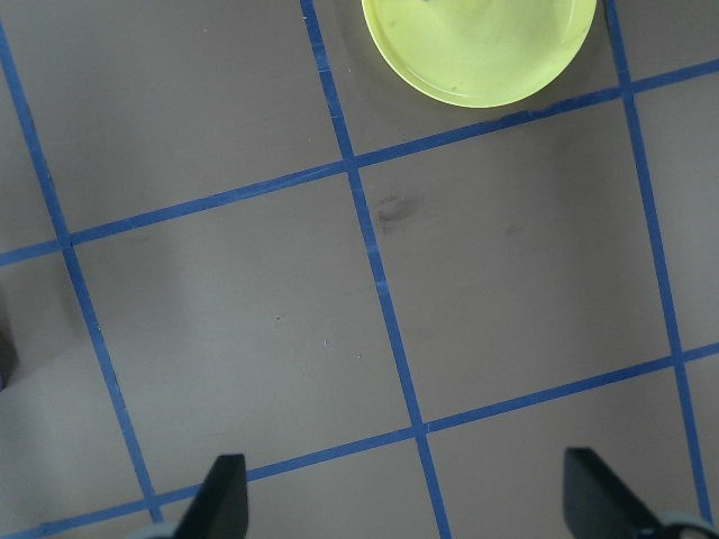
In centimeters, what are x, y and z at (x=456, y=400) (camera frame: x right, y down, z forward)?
(8.2, 11.6, 45.9)

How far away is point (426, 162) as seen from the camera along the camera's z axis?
1.417 feet

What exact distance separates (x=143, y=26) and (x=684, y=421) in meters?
0.575

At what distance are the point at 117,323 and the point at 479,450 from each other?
1.095 ft

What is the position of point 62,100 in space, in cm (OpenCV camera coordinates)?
(-24.1, -13.5, 41.4)

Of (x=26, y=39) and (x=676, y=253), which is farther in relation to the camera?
(x=676, y=253)

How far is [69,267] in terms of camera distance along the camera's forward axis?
16.96 inches

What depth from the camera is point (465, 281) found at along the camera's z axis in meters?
0.446

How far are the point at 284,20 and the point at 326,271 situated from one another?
20.4cm

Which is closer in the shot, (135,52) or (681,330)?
(135,52)

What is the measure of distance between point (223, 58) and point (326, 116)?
0.093 meters

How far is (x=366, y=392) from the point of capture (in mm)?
455

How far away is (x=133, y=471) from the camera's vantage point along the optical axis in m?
0.455

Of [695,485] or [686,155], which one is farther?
[695,485]

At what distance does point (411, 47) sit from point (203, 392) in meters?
0.336

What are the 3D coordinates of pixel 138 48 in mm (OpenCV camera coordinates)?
(-179, -175, 412)

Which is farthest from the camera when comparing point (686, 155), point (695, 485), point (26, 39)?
point (695, 485)

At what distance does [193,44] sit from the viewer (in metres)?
0.413

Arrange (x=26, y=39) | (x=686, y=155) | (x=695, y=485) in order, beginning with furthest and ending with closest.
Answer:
(x=695, y=485) → (x=686, y=155) → (x=26, y=39)

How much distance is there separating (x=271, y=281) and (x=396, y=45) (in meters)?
0.217

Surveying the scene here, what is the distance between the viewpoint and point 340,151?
42.8 centimetres

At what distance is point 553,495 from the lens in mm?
475

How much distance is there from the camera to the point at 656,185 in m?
0.443
